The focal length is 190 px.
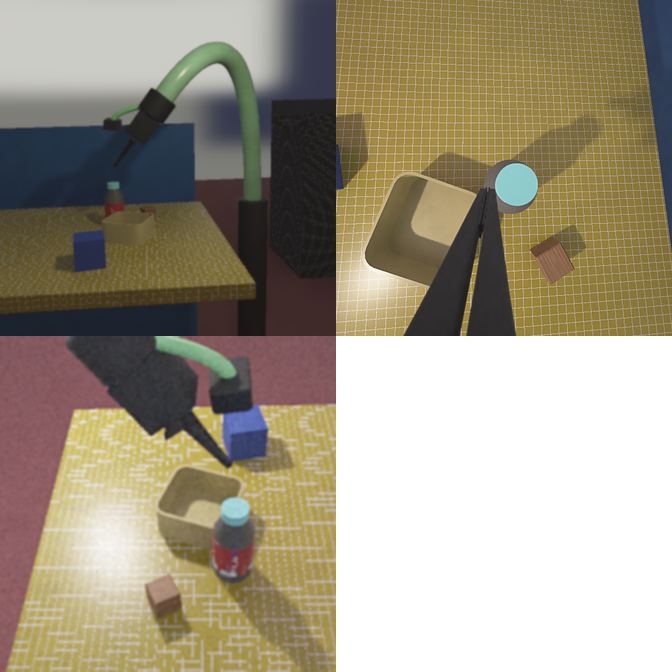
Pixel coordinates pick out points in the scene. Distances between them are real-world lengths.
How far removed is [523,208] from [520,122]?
0.453 feet

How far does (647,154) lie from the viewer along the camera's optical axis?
269mm

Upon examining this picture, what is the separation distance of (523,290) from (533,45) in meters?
0.33

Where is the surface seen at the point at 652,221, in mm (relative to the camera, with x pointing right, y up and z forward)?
(202, -72, 257)

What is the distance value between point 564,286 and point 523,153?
0.17m

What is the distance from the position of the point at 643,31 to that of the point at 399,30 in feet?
2.10

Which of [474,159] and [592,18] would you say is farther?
[592,18]

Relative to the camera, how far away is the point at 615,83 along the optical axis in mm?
281

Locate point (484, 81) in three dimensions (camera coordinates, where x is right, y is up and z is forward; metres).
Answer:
(-0.026, 0.120, 0.263)

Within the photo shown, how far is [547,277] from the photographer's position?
0.20m

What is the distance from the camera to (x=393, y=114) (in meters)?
0.24

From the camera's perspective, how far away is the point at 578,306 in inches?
9.18

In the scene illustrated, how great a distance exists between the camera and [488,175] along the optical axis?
0.537 feet

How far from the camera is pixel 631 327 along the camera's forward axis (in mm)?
235

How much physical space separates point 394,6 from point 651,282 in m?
0.51

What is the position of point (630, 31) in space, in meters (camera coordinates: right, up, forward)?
(0.198, 0.214, 0.296)

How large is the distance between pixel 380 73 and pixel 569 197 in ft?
0.98

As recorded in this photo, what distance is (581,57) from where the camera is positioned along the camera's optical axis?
0.28 m

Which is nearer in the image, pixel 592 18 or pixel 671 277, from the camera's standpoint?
pixel 671 277

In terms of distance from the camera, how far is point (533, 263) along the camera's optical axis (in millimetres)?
236
